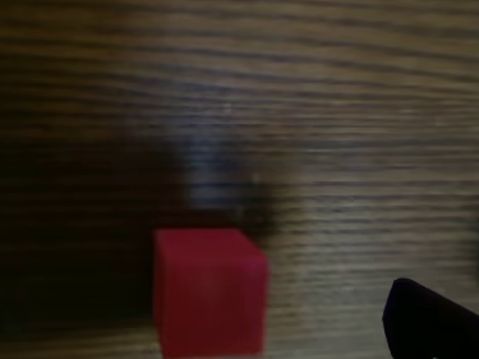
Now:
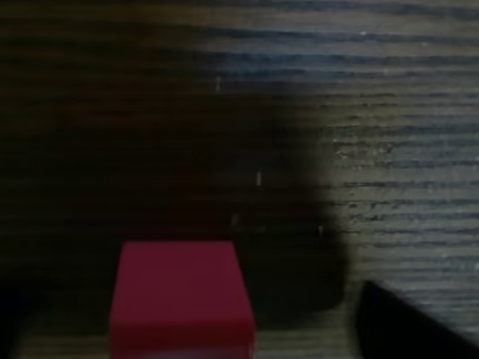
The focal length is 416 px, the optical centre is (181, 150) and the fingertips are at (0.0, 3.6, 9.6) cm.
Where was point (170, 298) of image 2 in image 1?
[205, 250]
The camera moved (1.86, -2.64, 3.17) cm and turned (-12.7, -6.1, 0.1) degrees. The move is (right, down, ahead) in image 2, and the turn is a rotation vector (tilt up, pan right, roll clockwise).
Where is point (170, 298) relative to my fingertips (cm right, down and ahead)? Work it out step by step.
Match in image 1: (205, 250)
Lens distortion: small
Without the rotation = (205, 250) rotated by (12.7, 6.1, -0.1) degrees = (249, 156)
Disparity in y = 156 - 298 = -142 px
Pixels from centre = 156 - 150 = 6 px
Depth = (focal length * move down - pixels from centre * move ahead) / disparity = (416 * (-2.64) - 6 * 3.17) / (-142) = (-1098.24 - 19.02) / (-142) = -1117.26 / (-142) = 7.9 cm
Right of the camera = (x - centre x) * depth / focal length = (170 - 181) * 7.9 / 416 = -0.2 cm
Down from the camera = (y - centre y) * depth / focal length = (298 - 150) * 7.9 / 416 = 2.8 cm
Offset = (right, down, depth) - fingertips = (-0.2, 2.8, 7.9) - (0.0, 3.6, 9.6) = (-0.2, -0.8, -1.7) cm
Between the fingers? maybe
